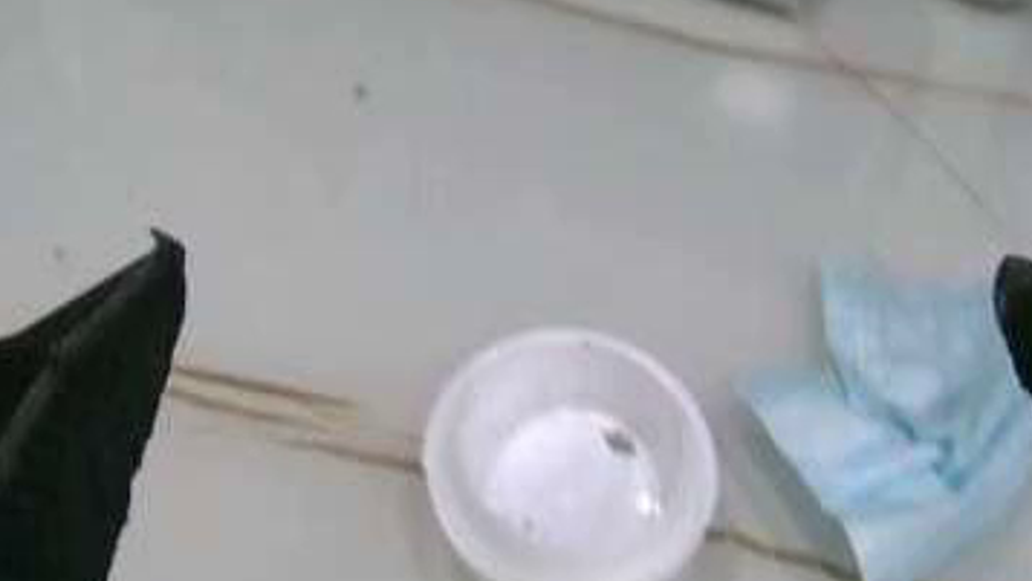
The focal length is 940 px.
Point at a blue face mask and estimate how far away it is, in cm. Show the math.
Position in the image: (912, 440)
Edges: (824, 269), (977, 535)
Size in the image = sqrt((977 - 824)**2 + (535 - 269)**2) = 307 px
Real size ~ 10.9 cm
Distance = focal length * real size / size in the image = 940 * 10.9 / 307 = 33.4 cm
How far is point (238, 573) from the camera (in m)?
0.291
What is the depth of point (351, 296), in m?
0.378
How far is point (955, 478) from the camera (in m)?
0.296
